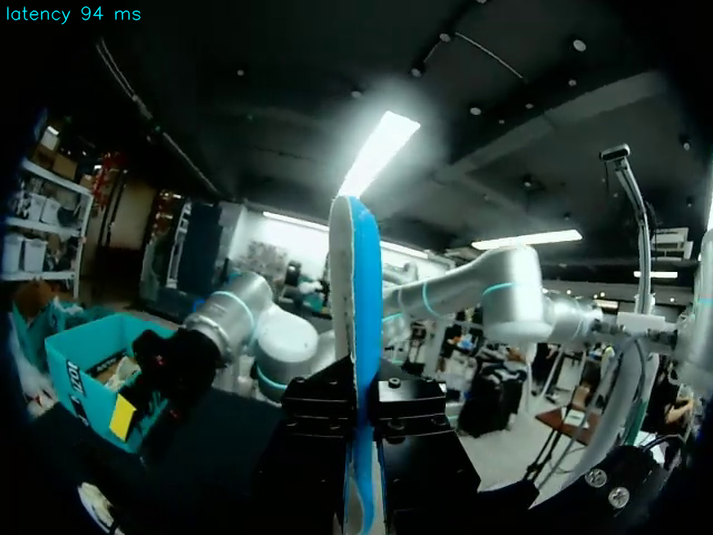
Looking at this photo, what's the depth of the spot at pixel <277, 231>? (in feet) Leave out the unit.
15.3
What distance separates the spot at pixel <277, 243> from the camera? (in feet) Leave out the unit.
15.2
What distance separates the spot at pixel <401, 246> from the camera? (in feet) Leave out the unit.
15.6
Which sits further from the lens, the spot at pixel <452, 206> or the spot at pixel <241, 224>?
spot at pixel <241, 224>
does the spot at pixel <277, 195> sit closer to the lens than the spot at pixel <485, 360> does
No.
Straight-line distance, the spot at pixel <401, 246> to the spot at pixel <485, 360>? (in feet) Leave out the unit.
10.6
